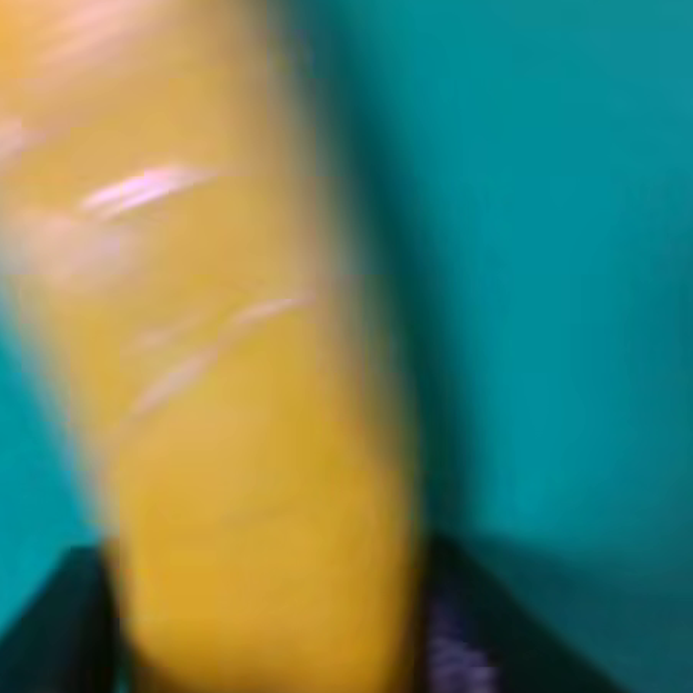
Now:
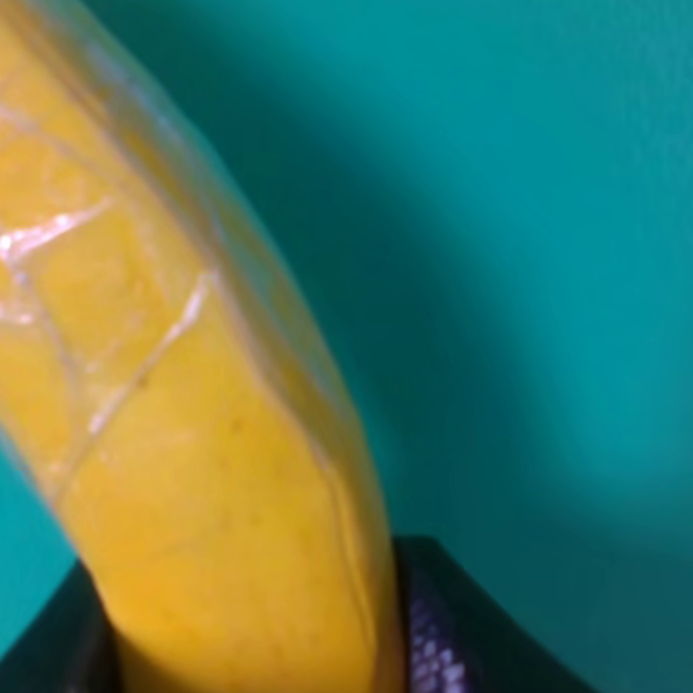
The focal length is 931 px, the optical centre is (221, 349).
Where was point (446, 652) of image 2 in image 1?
on the gripper
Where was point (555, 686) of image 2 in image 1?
on the gripper
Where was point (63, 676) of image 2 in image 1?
on the gripper
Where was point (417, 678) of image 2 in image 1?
on the gripper
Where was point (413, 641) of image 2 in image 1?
on the gripper
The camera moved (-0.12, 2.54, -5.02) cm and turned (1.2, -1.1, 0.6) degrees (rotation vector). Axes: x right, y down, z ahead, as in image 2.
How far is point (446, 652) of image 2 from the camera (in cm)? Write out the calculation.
Match in image 1: it moves with the camera, so can't triangulate
Depth by eye ≈ 9.5 cm
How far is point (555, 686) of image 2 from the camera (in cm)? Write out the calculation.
Match in image 1: it moves with the camera, so can't triangulate
Depth by eye ≈ 8.5 cm
